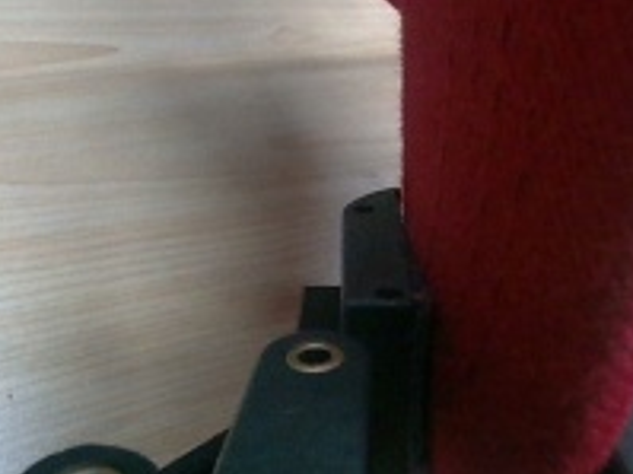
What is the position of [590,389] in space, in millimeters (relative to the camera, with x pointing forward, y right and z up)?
(61, 25, -14)

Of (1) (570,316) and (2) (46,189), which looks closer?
(1) (570,316)

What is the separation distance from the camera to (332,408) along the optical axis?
6.6 centimetres

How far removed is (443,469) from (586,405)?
27 millimetres

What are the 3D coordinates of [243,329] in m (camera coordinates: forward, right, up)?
(0.186, -0.019, -0.025)

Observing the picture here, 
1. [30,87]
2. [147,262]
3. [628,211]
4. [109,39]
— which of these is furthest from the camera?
[109,39]

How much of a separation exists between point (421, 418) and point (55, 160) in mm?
154

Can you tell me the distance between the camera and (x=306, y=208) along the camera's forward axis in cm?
22.3

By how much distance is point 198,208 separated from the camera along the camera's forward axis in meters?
0.208

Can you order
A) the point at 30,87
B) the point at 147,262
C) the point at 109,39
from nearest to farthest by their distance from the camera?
the point at 147,262
the point at 30,87
the point at 109,39

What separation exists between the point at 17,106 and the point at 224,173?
0.064 meters

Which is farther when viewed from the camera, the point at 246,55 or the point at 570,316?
the point at 246,55

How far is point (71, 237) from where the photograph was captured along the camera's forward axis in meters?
0.188

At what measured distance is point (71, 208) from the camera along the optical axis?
194 millimetres

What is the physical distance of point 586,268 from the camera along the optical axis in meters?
0.057

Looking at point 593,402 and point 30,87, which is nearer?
point 593,402

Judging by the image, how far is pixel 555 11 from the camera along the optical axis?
0.052m

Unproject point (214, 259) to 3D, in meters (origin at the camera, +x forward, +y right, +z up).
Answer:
(0.198, -0.029, -0.006)

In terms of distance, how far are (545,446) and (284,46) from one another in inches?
9.22

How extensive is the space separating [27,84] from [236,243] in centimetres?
8.4

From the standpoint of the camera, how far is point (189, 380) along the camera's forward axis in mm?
172

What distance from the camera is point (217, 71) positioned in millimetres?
252
